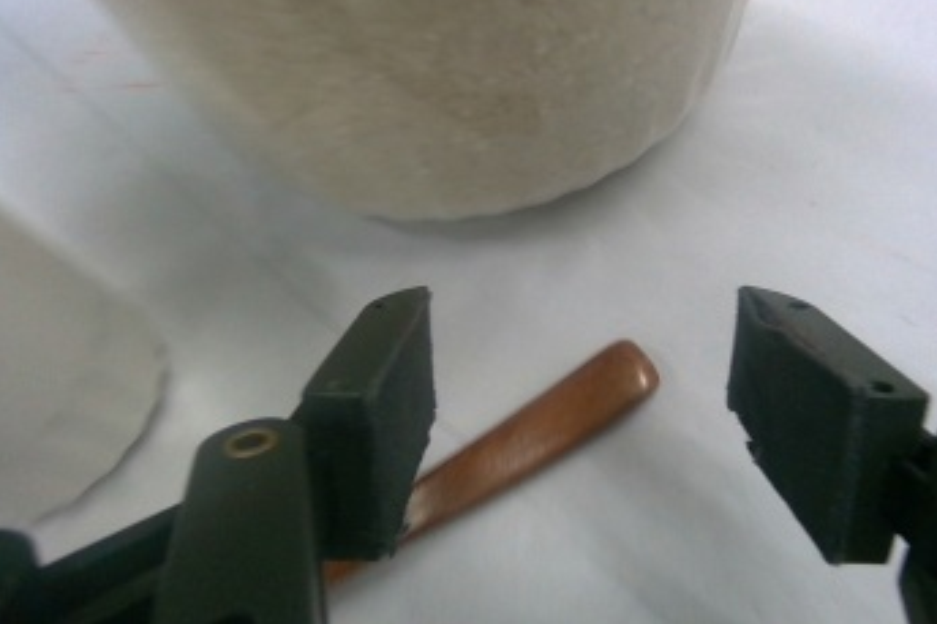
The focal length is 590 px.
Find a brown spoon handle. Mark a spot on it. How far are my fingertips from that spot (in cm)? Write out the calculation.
Where the fingertips would meet: pixel (577, 333), depth ≈ 11.2 cm
Brown spoon handle: pixel (540, 429), depth ≈ 13.7 cm
Forward = object depth − fingertip depth = 13.7 − 11.2 = 2.5 cm
Right of the fingertips ≈ -0.6 cm
Down from the fingertips ≈ 2.3 cm
Distance = √(forward² + right² + down²) = √(2.5² + (-0.6)² + 2.3²) = 3.4 cm
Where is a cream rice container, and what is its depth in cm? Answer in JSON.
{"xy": [431, 83], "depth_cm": 11.1}
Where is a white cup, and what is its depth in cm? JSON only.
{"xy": [36, 369], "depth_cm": 11.7}
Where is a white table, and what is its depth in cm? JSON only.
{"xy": [935, 148], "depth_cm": 17.1}
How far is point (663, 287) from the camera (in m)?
0.16
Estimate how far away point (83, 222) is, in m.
0.20
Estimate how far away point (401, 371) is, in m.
0.08
